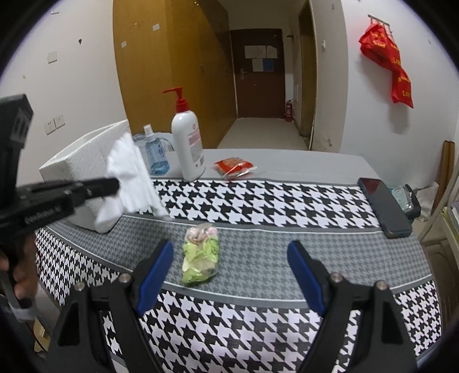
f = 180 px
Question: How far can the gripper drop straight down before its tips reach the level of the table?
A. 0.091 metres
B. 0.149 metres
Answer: A.

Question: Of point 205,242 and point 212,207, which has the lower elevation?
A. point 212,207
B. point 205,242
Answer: A.

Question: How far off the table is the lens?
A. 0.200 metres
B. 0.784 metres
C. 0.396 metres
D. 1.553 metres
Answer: A.

